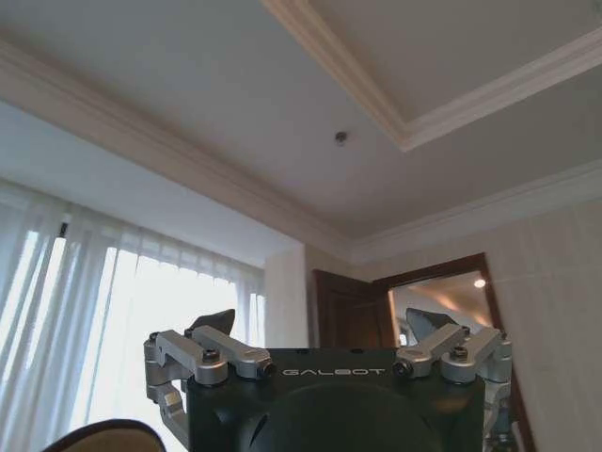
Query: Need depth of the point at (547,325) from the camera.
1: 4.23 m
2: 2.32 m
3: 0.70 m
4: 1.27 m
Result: 2
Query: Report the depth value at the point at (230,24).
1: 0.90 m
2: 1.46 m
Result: 2
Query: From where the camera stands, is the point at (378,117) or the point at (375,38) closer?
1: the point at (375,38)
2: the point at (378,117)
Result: 1
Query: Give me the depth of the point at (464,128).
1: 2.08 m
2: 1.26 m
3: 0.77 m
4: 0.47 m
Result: 1
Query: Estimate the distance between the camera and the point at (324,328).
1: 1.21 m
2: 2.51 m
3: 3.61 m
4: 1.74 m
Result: 2
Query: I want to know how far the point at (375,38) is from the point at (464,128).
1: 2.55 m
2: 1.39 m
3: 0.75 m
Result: 3
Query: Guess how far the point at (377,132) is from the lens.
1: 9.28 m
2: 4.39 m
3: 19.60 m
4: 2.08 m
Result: 4
